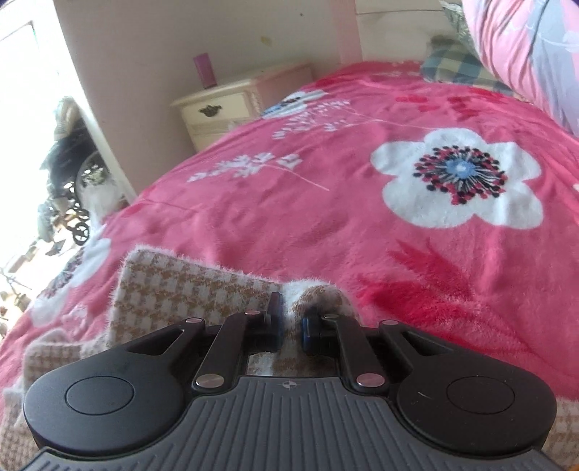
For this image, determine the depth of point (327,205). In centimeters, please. 27.8 centimetres
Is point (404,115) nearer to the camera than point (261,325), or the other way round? point (261,325)
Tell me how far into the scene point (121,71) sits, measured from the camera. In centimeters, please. 88.7 centimetres
